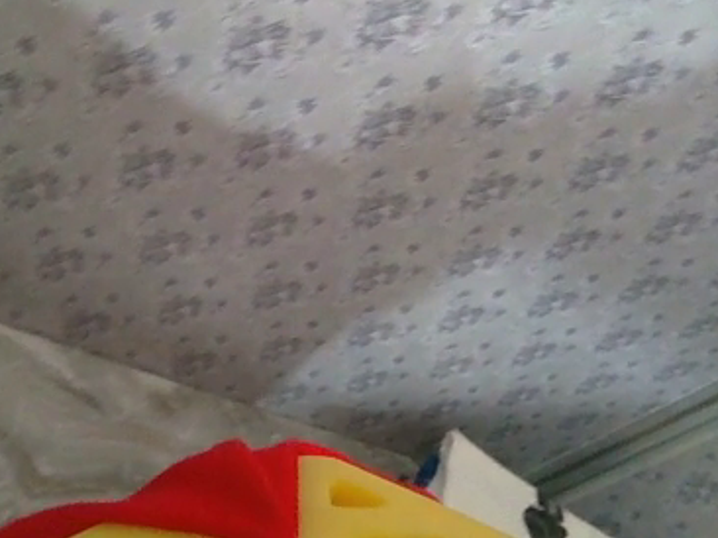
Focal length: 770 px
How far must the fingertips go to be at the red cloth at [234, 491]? Around 1.6 cm, I'd say.
